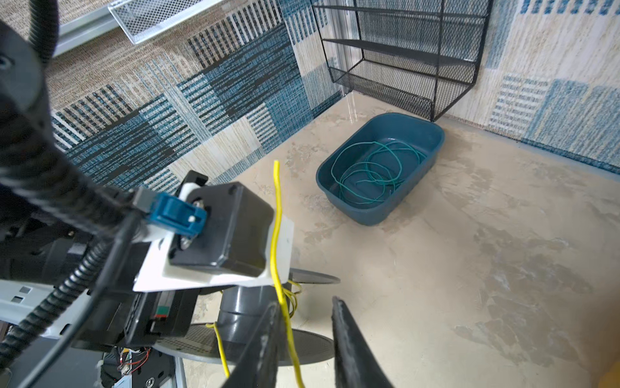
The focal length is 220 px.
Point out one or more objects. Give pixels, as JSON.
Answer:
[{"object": "yellow cable", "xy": [278, 215]}]

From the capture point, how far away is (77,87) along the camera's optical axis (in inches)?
17.21

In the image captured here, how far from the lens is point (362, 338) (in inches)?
2.87

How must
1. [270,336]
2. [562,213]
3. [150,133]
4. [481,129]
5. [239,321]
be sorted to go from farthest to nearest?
[150,133] → [481,129] → [562,213] → [239,321] → [270,336]

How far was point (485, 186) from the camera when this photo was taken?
0.392 m

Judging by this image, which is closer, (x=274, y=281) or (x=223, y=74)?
(x=274, y=281)

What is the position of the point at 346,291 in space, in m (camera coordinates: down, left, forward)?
(0.154, -0.065, 0.358)

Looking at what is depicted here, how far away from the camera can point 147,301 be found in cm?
12.5

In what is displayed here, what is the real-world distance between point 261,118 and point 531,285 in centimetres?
67.2

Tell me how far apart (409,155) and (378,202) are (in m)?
0.138

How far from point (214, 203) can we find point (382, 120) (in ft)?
1.602

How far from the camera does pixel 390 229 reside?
0.398 m

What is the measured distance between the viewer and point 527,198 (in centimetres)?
35.7

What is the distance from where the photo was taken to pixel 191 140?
1.964 ft

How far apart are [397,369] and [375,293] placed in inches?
3.53

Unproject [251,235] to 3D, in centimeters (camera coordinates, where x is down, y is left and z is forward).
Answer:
(1.6, 2.2, 8.6)

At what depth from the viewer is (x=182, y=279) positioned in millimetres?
89

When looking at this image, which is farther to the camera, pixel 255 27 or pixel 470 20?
pixel 255 27
